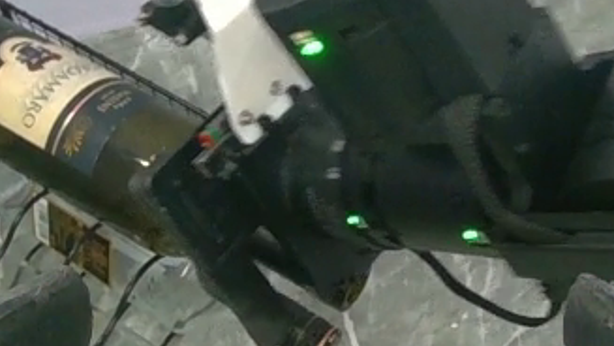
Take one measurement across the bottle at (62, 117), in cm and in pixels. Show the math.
Actual size ≈ 7.3 cm
Edges: (28, 178), (95, 62)
Size in pixels = √((95 − 28)² + (178 − 62)²) = 134 px
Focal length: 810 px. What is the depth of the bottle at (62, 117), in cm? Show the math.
Depth = focal length × actual size ÷ size in pixels = 810 × 7.3 ÷ 134 = 44.1 cm
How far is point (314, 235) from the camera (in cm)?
34.5
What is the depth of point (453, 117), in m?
0.237
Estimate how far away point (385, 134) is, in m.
0.251
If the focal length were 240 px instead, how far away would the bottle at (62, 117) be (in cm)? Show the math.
Depth = focal length × actual size ÷ size in pixels = 240 × 7.3 ÷ 134 = 13.1 cm
